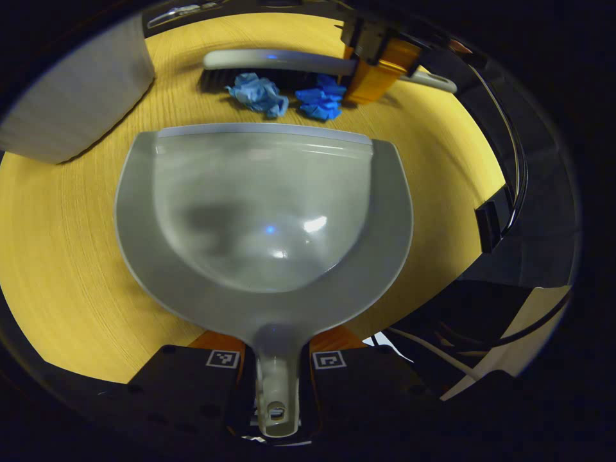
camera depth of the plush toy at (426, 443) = not visible
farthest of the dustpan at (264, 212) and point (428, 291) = point (428, 291)
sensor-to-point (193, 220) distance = 0.13 m
